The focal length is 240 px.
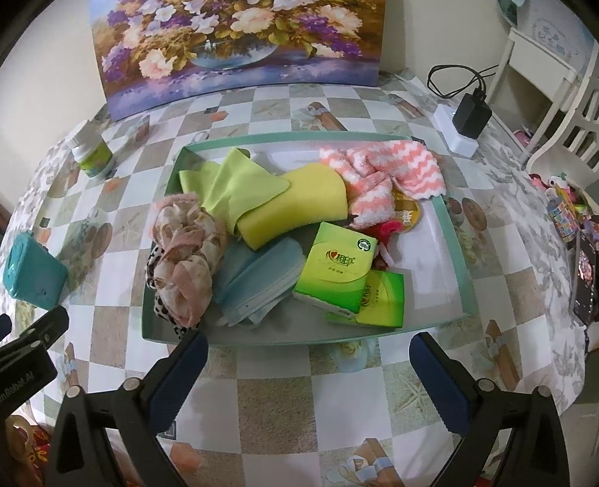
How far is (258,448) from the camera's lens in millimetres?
139

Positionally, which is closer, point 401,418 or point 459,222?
point 401,418

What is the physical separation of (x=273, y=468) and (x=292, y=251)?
0.610ft

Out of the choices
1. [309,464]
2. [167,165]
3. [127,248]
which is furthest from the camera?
[167,165]

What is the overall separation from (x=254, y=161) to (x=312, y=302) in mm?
196

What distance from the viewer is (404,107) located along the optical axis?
36.3 centimetres

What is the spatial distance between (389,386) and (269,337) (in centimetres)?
11.2

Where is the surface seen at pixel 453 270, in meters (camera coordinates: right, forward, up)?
(0.154, 0.207, -0.024)

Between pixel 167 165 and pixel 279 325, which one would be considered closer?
pixel 279 325

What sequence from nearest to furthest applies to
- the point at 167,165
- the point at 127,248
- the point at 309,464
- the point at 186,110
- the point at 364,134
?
1. the point at 309,464
2. the point at 127,248
3. the point at 364,134
4. the point at 167,165
5. the point at 186,110

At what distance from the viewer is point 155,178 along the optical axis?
0.286 m

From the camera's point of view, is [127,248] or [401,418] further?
[127,248]

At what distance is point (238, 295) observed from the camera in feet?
0.635

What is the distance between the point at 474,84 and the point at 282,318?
2.342ft

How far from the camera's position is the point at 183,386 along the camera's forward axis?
0.075m

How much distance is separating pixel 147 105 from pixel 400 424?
65.8 cm

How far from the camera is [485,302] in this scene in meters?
0.204

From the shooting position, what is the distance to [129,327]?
0.193 metres

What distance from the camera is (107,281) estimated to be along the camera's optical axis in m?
0.216

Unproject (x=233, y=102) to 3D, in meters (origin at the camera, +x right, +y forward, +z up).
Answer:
(-0.116, 0.363, 0.247)

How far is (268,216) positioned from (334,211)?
2.05 inches

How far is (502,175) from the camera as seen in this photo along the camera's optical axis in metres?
0.304

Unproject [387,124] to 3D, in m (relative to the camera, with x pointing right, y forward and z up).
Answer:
(0.136, 0.329, 0.188)
